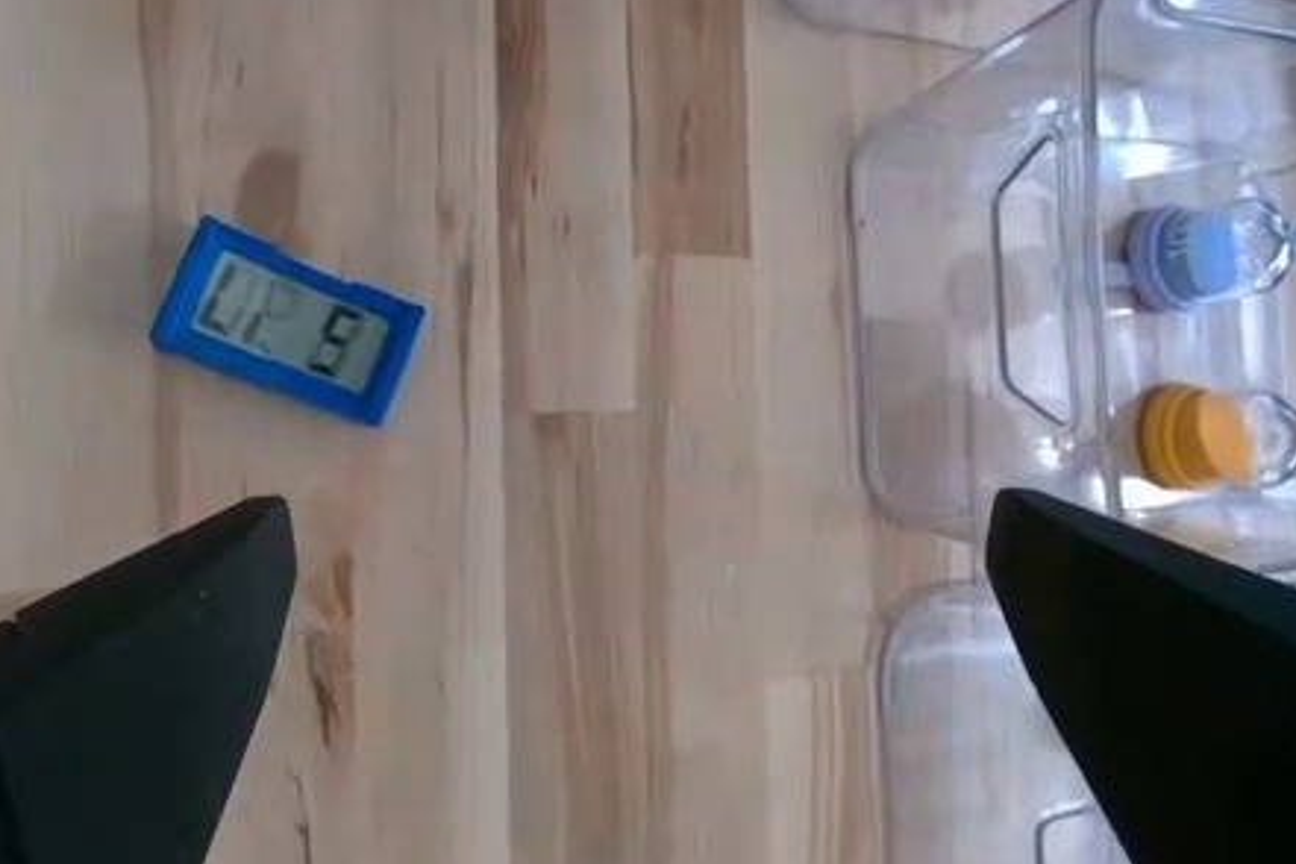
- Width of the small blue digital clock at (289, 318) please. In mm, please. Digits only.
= 34
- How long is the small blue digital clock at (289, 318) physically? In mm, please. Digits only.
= 62
